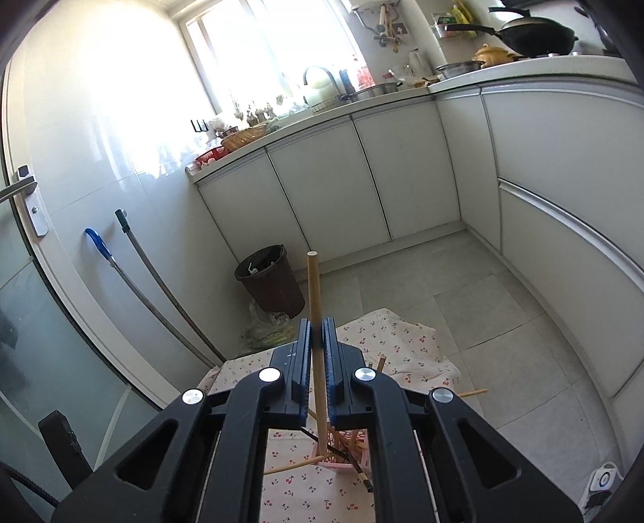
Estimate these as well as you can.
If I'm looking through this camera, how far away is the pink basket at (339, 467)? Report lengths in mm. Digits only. 242
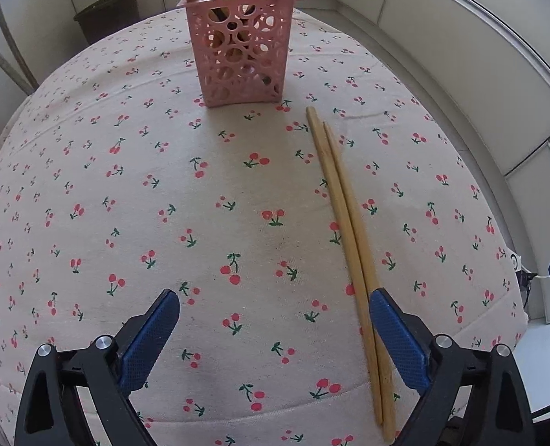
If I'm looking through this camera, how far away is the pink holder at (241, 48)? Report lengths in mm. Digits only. 136
